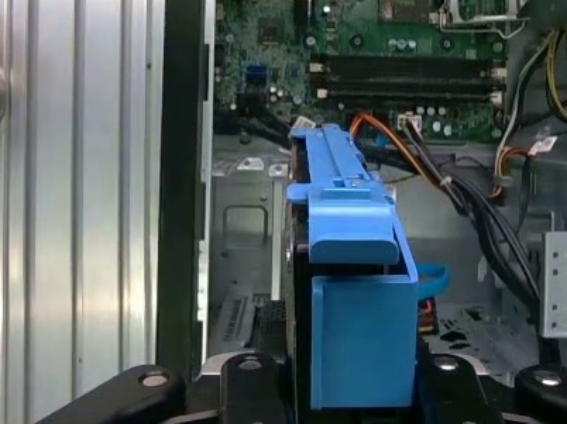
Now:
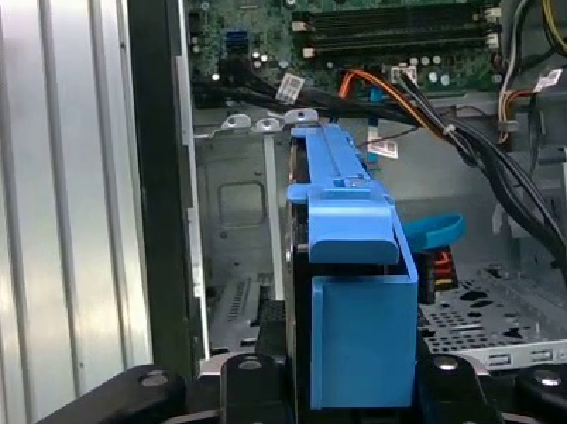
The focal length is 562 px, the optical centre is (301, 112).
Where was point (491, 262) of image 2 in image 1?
[474, 304]
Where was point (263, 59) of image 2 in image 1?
[278, 94]
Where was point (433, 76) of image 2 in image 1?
[437, 126]
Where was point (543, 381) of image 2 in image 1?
on the gripper
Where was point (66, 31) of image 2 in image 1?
[98, 45]
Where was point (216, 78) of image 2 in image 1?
[233, 107]
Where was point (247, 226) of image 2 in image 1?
[248, 247]
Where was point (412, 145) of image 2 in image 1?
[410, 191]
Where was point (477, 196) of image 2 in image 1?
[466, 243]
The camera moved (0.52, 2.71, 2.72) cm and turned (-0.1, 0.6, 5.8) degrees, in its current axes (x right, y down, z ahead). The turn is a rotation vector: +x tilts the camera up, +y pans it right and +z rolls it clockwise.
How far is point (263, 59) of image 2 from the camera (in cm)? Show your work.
In image 1: (278, 94)
Lens distortion: small
Without the rotation = (278, 94) rotated by (0.1, -0.6, -5.8) degrees = (270, 96)
Disparity in y = 96 − 59 = 37 px
Pixels from centre = 96 − 112 = -16 px
Depth = (focal length × move down − pixels from centre × move ahead) / disparity = (562 × 2.71 − (-16) × 2.72) / 37 = (1523.02 − (-43.52)) / 37 = 1566.54 / 37 = 42.3 cm
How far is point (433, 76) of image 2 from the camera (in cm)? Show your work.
In image 1: (437, 126)
Lens distortion: small
Without the rotation = (437, 126) rotated by (0.1, -0.6, -5.8) degrees = (431, 112)
Disparity in y = 112 − 76 = 36 px
Pixels from centre = 112 − 112 = 0 px
Depth = (focal length × move down − pixels from centre × move ahead) / disparity = (562 × 2.71 − 0 × 2.72) / 36 = (1523.02 − 0) / 36 = 1523.02 / 36 = 42.3 cm
